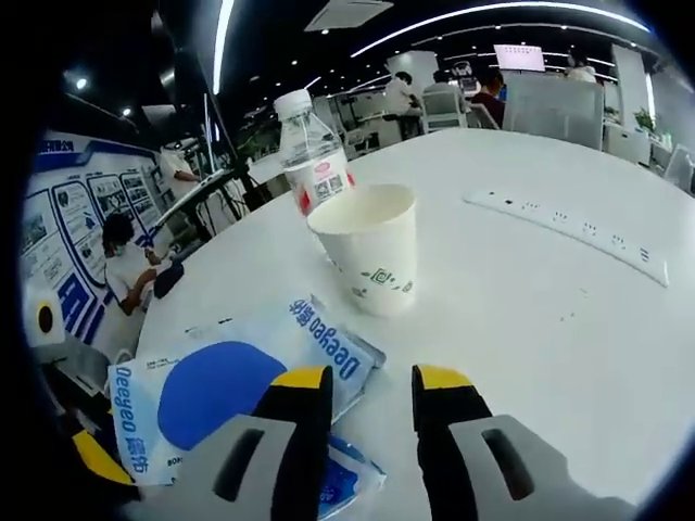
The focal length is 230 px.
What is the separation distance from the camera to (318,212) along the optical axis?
16.4 centimetres

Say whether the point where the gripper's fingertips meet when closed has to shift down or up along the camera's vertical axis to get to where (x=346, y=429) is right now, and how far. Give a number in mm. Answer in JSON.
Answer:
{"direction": "down", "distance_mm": 45}

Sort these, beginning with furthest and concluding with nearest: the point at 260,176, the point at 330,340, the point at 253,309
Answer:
1. the point at 260,176
2. the point at 253,309
3. the point at 330,340

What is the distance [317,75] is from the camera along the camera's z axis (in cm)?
385.3

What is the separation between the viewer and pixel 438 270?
0.652 feet

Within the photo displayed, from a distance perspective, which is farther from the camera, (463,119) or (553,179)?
(463,119)

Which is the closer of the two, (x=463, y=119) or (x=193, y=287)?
(x=193, y=287)

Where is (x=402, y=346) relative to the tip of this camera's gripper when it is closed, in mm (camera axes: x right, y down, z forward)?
(14, 2, 24)

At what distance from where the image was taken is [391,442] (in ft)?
0.334

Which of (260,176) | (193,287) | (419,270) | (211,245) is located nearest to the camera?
(419,270)

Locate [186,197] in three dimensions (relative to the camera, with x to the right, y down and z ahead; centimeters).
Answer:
(-51.4, -19.5, 48.5)

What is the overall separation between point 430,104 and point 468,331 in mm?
2789

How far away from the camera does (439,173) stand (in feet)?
1.276

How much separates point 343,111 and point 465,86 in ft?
10.368

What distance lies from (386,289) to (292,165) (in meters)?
0.134

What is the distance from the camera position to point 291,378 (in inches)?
3.44

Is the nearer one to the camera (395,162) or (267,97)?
(395,162)

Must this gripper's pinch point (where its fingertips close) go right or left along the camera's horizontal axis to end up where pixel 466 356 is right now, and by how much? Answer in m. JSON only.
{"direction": "right", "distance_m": 0.053}

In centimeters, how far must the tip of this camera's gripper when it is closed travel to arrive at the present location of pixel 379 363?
0.8

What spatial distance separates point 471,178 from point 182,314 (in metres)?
0.515

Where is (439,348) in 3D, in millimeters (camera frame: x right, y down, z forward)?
(49, 56, 142)

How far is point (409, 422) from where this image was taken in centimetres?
10.8

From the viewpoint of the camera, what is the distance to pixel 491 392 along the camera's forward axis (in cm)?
10.6

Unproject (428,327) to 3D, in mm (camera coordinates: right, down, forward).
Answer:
(45, 45, 158)

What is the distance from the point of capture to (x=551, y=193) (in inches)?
9.66

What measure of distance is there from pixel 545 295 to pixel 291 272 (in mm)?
261

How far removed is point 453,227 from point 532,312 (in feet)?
0.442
